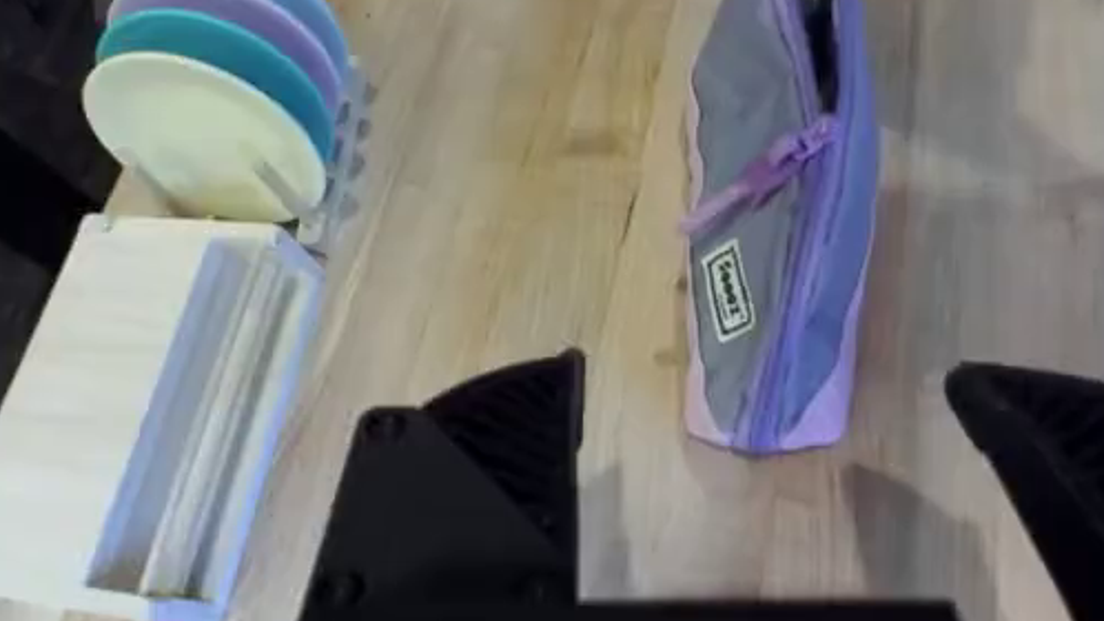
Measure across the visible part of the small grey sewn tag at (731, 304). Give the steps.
Actual size ≈ 4.0 cm
Opposite edges: (719, 246), (738, 336)
Apparent size = sqrt((738 - 719)^2 + (336 - 246)^2) = 92 px
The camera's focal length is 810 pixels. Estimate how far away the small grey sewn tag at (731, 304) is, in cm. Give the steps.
Distance = focal length * actual size / apparent size = 810 * 4.0 / 92 = 35.2 cm
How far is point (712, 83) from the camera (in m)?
0.395
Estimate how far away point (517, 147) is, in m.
0.452
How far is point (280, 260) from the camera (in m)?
0.405
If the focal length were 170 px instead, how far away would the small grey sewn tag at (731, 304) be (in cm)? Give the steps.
Distance = focal length * actual size / apparent size = 170 * 4.0 / 92 = 7.4 cm
